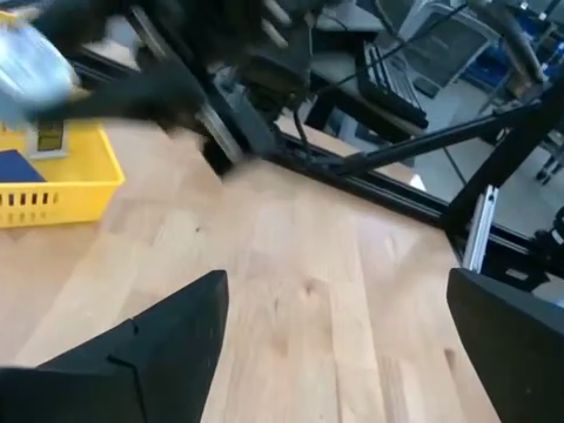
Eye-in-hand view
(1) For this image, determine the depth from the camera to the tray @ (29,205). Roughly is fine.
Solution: 30 centimetres
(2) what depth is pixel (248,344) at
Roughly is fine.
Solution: 32 centimetres
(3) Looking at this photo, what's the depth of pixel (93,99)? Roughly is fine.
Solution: 19 centimetres
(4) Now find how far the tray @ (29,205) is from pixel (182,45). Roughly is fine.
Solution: 19 centimetres
